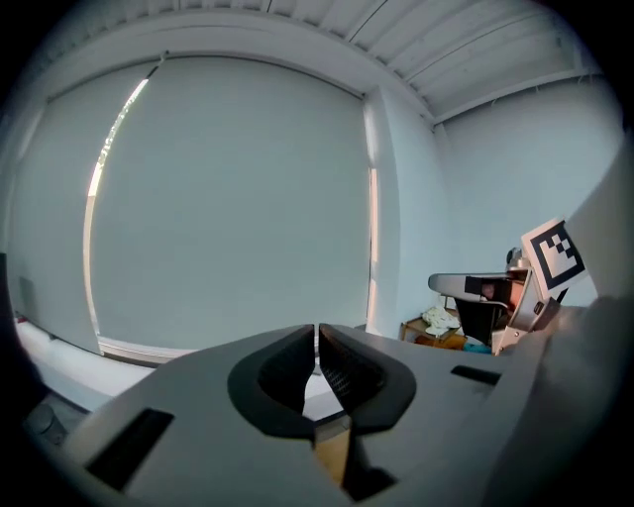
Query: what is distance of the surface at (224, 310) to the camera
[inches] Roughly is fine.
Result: 28 inches
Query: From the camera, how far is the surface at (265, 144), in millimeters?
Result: 791 millimeters
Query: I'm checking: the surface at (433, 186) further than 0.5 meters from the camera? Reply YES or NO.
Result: YES
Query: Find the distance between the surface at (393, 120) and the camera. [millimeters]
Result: 1003 millimeters
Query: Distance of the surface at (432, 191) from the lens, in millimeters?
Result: 1212 millimeters
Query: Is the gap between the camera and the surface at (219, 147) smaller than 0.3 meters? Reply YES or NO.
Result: NO
